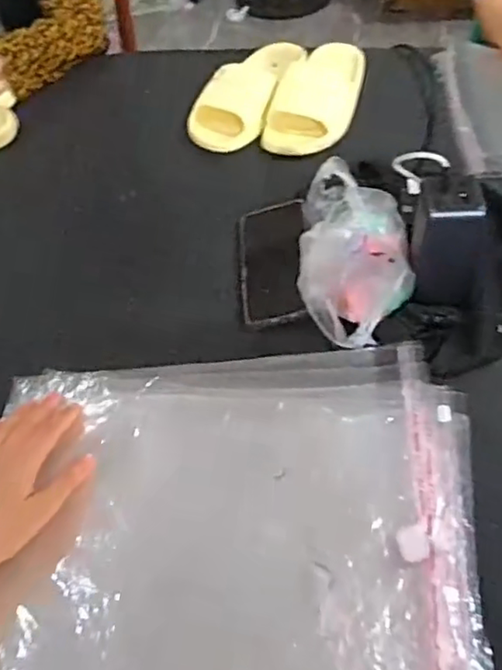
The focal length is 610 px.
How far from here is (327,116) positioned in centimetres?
78.0

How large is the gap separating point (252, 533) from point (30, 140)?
2.074 feet

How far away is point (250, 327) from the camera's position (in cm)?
61.9

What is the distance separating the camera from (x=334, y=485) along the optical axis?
0.483 metres

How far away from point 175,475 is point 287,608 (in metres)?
0.131

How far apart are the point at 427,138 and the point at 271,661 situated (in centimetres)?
61.0

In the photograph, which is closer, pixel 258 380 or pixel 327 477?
pixel 327 477

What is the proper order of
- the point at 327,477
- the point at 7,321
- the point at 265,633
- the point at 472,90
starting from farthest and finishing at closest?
the point at 472,90, the point at 7,321, the point at 327,477, the point at 265,633

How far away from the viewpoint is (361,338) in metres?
0.530

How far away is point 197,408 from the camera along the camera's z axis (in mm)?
540

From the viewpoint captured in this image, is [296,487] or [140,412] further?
[140,412]

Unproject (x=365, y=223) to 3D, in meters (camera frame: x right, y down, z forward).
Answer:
(0.121, -0.120, 0.640)

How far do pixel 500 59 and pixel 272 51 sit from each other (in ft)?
1.140

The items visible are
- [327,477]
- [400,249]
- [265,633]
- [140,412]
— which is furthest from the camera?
[400,249]

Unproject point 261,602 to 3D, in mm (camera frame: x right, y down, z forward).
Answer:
(8, 188, 450)

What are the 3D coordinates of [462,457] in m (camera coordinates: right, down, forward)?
(0.168, 0.095, 0.495)

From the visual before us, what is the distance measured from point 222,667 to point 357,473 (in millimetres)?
163

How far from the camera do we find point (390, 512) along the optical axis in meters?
0.462

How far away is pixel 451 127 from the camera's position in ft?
2.503

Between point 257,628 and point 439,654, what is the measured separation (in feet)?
0.397

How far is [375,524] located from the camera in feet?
1.508

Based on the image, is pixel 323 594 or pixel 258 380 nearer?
pixel 323 594

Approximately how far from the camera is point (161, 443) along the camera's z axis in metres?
0.522
